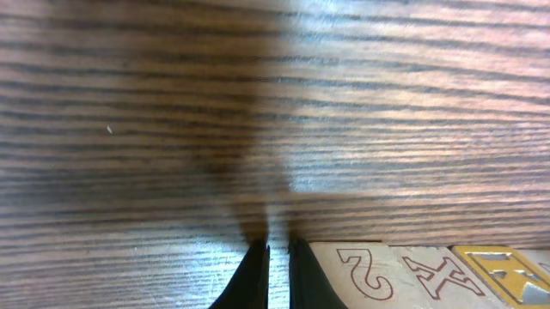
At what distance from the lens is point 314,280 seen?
66 mm

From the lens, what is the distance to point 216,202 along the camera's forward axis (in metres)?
0.087

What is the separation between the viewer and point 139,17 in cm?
6.3

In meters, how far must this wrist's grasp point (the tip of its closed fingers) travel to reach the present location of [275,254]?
0.005

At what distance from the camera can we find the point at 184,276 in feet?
0.321

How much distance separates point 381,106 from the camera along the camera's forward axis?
0.267ft

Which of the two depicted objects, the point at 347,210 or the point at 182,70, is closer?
the point at 182,70

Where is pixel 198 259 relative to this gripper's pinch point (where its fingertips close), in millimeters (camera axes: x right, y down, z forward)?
(-26, 2, 0)

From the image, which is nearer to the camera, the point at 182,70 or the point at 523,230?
the point at 182,70

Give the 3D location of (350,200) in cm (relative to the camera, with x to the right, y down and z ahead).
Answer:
(2.5, 1.5, 9.4)

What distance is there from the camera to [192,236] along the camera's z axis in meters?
0.091

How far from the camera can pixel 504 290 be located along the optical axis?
90 mm

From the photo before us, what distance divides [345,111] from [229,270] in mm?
68

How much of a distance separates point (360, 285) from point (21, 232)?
0.102m

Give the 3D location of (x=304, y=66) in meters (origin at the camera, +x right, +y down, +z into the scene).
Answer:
(0.007, -0.023, 0.073)

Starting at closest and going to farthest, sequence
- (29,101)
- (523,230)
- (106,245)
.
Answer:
(29,101) → (106,245) → (523,230)

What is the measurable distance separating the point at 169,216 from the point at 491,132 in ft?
0.353

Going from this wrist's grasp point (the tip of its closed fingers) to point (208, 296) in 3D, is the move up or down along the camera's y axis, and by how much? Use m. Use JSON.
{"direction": "down", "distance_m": 0.019}

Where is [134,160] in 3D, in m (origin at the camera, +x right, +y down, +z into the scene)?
(-0.039, 0.001, 0.077)

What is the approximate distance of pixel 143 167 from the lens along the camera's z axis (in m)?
0.079

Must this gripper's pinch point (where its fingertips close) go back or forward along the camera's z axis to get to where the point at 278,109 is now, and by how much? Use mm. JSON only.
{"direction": "back", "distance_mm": 18}

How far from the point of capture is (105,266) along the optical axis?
3.58 inches

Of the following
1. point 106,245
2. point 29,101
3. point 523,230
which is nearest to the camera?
point 29,101

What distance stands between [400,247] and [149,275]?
91mm

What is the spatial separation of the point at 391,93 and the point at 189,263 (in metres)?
0.085

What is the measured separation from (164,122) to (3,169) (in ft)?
0.146
